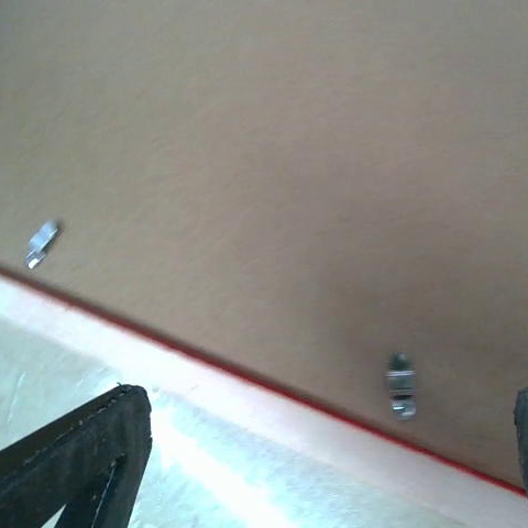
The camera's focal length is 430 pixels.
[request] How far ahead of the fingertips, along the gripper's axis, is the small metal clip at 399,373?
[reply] About 6.1 centimetres.
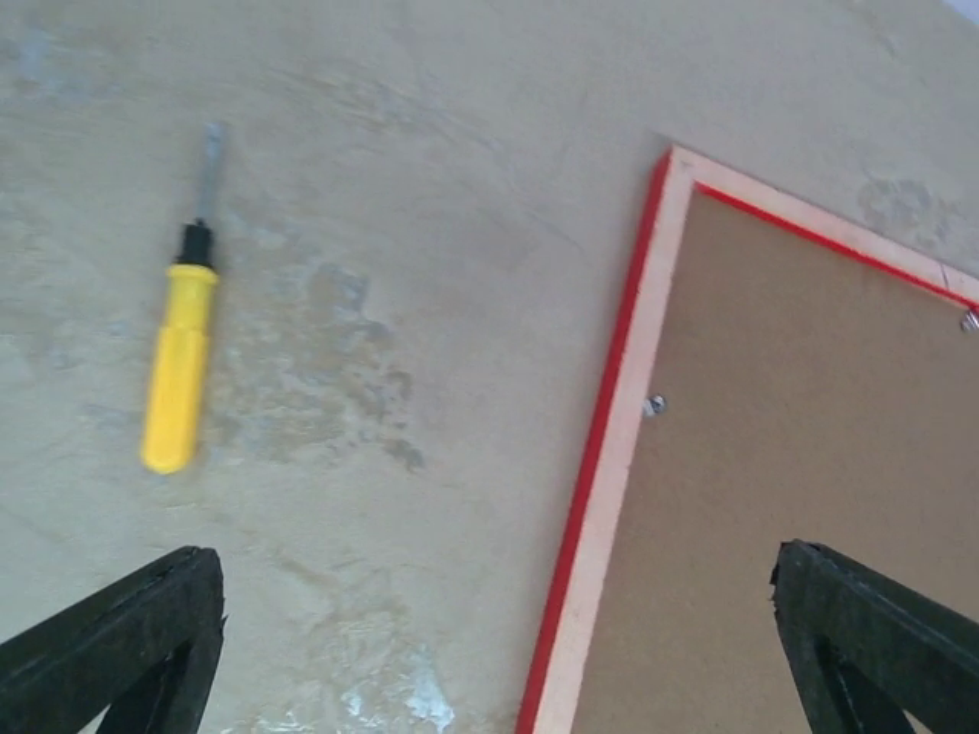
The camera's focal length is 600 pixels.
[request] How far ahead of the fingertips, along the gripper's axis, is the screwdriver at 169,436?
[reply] About 12.1 centimetres.
